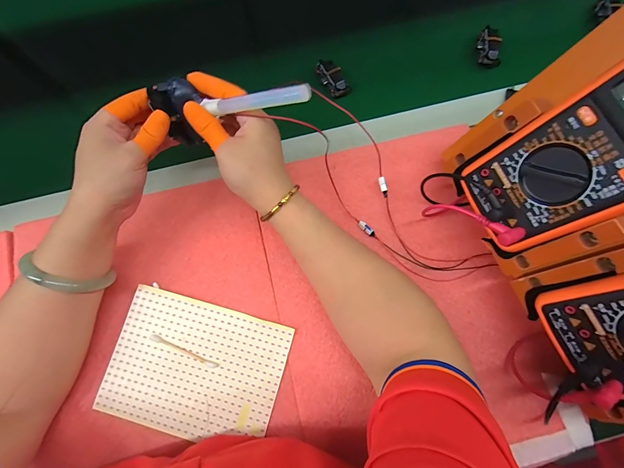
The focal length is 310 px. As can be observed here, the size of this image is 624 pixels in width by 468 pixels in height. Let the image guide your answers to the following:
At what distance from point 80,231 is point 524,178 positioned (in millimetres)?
366

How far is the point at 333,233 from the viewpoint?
0.900 ft

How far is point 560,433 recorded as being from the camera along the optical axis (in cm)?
29.2

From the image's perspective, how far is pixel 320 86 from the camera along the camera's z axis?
0.40 metres

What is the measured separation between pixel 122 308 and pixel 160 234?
8.6 cm

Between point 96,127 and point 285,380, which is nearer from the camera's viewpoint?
point 96,127

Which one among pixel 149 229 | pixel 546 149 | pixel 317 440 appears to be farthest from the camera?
pixel 149 229

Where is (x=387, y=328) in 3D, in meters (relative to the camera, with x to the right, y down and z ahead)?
(0.062, 0.078, 0.255)

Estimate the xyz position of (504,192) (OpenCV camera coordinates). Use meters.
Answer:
(0.162, -0.035, 0.260)

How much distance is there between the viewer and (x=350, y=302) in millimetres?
262

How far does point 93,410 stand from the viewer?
30.3cm

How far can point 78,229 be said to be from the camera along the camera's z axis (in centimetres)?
26.0

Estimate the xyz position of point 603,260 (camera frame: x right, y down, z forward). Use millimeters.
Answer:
(210, 19, 222)

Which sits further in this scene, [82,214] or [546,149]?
[82,214]

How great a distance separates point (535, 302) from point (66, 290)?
1.328 feet

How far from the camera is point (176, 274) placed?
33.4cm

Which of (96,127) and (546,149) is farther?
(96,127)

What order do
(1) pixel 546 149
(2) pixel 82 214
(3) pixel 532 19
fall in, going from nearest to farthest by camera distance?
1. (1) pixel 546 149
2. (2) pixel 82 214
3. (3) pixel 532 19

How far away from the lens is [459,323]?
1.048ft

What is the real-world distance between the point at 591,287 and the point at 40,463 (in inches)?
19.72

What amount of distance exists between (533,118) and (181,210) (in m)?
0.34

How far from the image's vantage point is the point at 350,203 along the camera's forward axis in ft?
1.16

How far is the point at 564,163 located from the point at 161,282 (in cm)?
37.4
